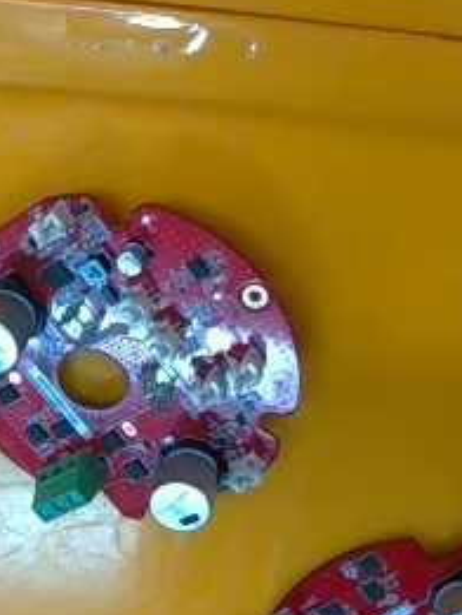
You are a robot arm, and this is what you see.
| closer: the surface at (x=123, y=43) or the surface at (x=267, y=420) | the surface at (x=123, y=43) |
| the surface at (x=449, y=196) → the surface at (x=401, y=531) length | 0.100 metres |
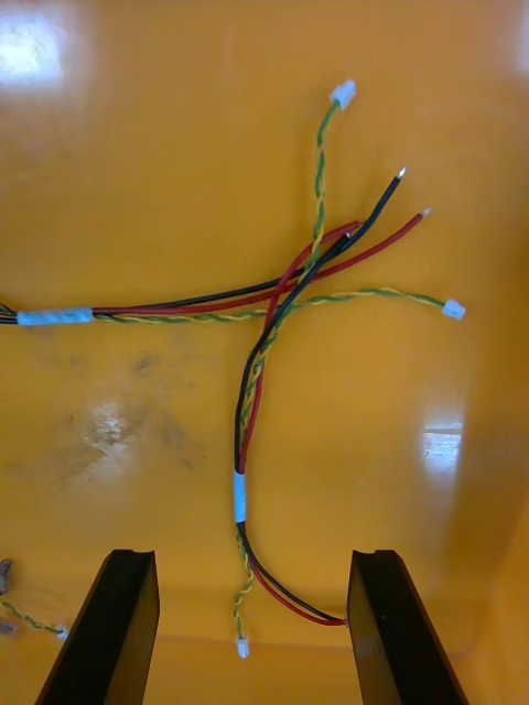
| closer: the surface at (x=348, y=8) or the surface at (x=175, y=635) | the surface at (x=348, y=8) |
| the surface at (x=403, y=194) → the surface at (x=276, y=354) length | 0.059 metres |
